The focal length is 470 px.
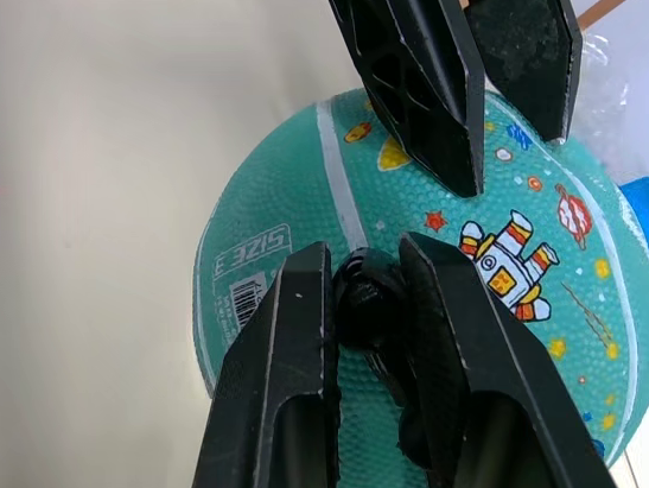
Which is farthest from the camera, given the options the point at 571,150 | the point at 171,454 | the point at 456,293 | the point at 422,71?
the point at 171,454

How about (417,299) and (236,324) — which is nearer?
(417,299)

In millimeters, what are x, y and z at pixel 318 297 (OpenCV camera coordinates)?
(-1, 9, 75)

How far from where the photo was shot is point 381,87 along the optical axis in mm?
110

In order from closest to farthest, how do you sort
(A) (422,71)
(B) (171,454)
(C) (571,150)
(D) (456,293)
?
(D) (456,293)
(A) (422,71)
(C) (571,150)
(B) (171,454)

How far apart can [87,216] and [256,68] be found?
7.25 inches

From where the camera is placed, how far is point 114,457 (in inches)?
7.64

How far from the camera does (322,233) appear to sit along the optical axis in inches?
4.41

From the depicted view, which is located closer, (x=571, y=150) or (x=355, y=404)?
(x=355, y=404)

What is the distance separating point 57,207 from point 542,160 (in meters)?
0.213

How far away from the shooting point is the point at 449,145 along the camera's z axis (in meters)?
0.105

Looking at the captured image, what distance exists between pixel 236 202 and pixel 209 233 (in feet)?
0.050

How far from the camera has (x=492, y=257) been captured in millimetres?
104

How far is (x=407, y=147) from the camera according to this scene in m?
0.113

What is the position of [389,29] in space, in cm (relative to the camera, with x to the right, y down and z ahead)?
(1.5, -4.8, 10.0)

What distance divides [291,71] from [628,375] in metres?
0.329

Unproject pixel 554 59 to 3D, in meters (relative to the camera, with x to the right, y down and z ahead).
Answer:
(0.067, -0.053, 0.131)

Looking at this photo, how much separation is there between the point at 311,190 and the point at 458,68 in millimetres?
45

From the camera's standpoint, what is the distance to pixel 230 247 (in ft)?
0.422

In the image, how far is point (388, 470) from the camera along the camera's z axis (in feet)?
0.330

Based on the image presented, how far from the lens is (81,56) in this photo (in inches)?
10.43
